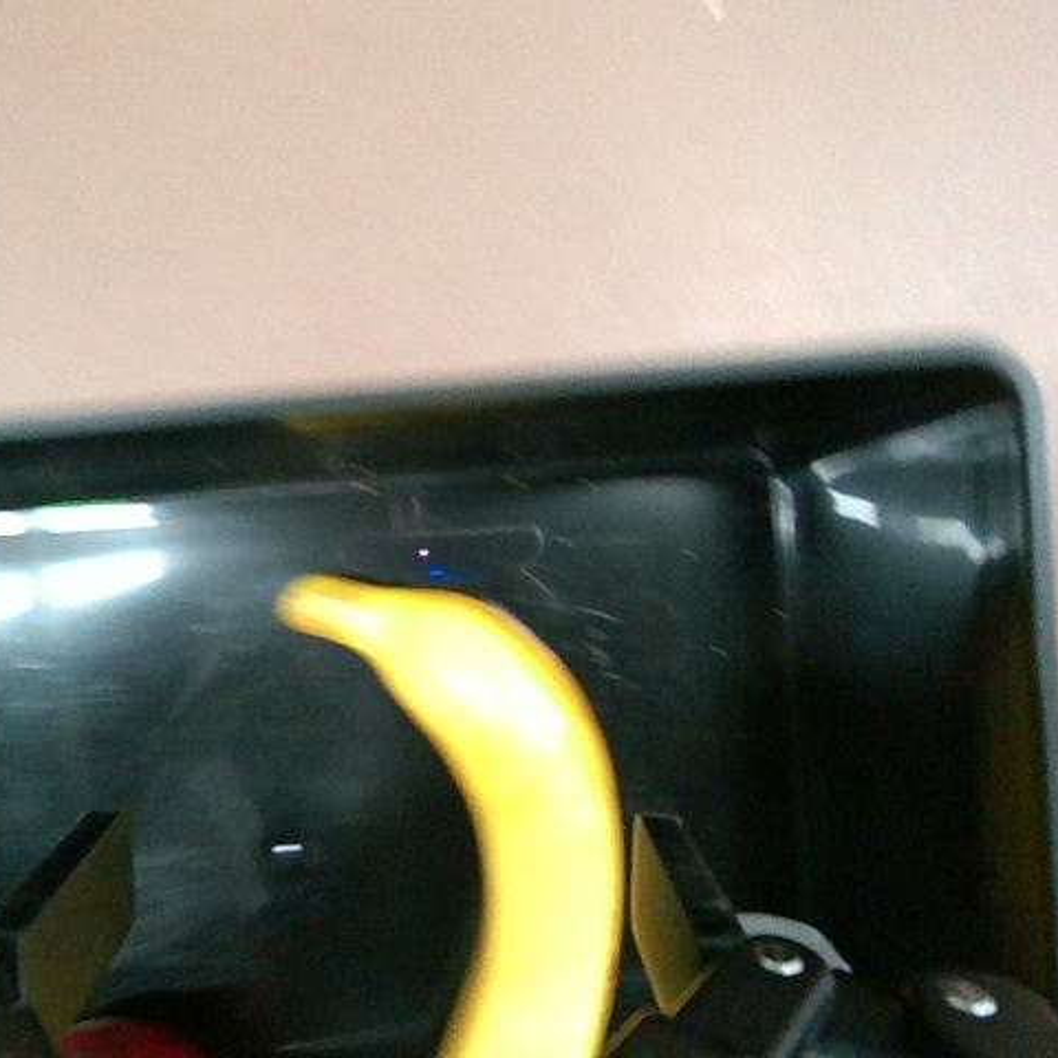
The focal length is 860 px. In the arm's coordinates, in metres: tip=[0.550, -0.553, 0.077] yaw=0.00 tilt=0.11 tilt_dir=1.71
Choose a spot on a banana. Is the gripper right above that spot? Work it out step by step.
Banana: pixel (508, 772)
Where the gripper would land: (406, 760)
Offset right in the picture ~ 0.026 m
Offset up in the picture ~ 0.008 m
Picture right, in the arm's axes = (cos(yaw), sin(yaw)) = (cos(0.00), sin(0.00)) = (1.000, 0.000)
Picture up, in the arm's axes = (-sin(yaw), cos(yaw)) = (0.000, 1.000)
Move = offset right * picture right + offset up * picture up = 0.026 * (1.000, 0.000) + 0.008 * (0.000, 1.000) = (0.026, 0.008) m
New position = tip + move = (0.550, -0.553) + (0.026, 0.008) = (0.576, -0.545) m
Distance to move = sqrt(0.026**2 + 0.008**2) = 0.027 m
Lined up (within 0.02 m)? 0.027 >= 0.02, so no
